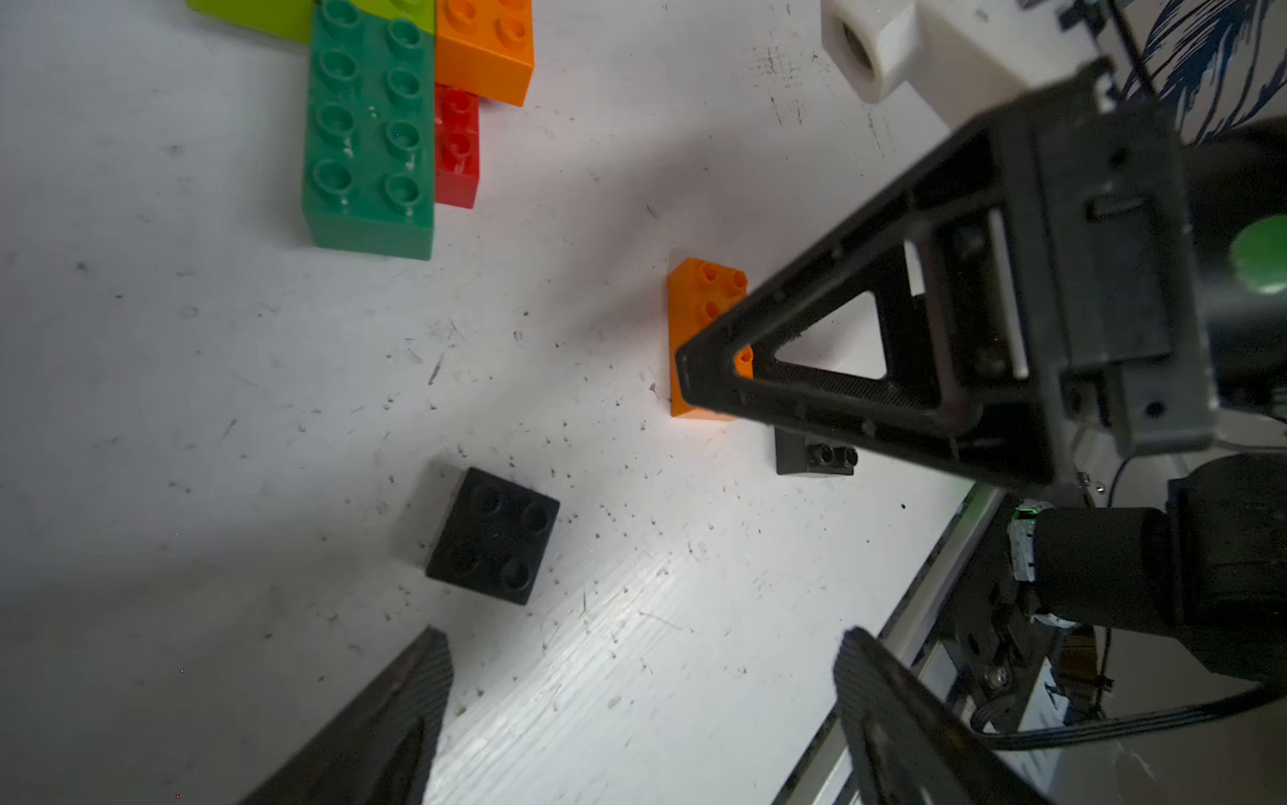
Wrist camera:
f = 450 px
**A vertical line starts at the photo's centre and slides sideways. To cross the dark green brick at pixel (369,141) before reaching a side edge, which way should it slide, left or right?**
left

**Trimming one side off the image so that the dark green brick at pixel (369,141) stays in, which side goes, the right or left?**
right

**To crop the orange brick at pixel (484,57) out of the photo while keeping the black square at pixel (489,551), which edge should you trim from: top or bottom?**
top

